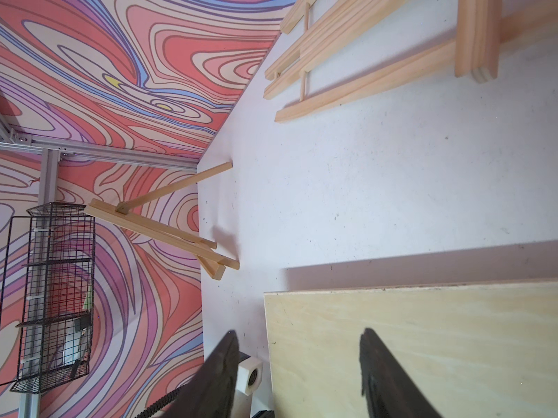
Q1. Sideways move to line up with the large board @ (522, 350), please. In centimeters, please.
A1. right by 12.6

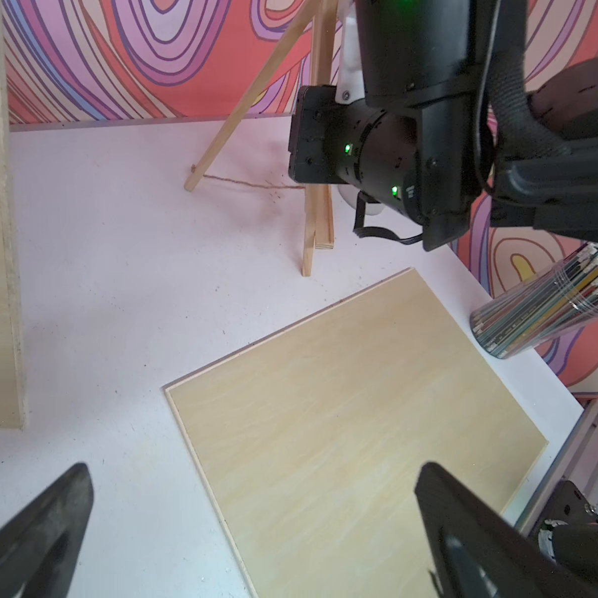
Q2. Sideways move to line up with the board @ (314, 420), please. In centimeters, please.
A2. right by 6.7

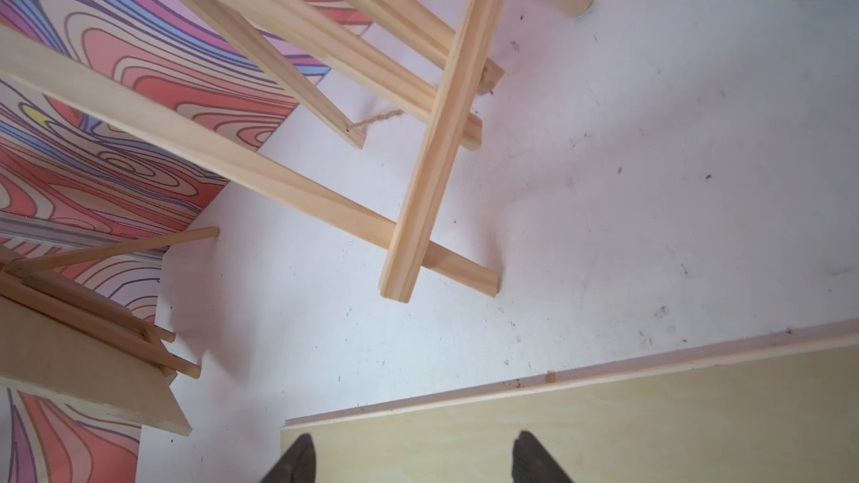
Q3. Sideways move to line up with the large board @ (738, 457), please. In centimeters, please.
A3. right by 13.3

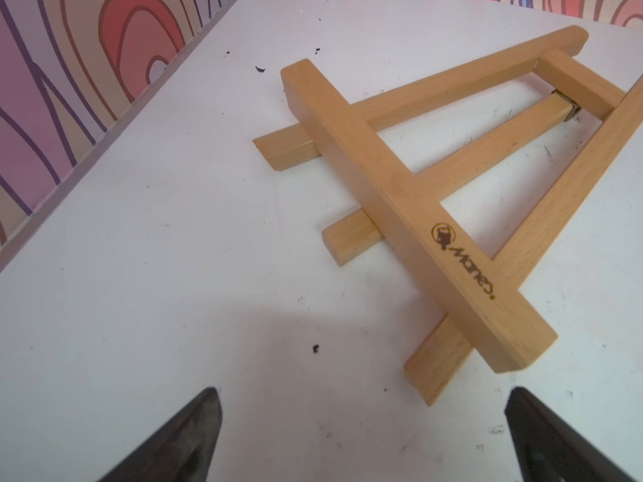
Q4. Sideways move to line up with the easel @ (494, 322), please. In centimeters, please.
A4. right by 5.2

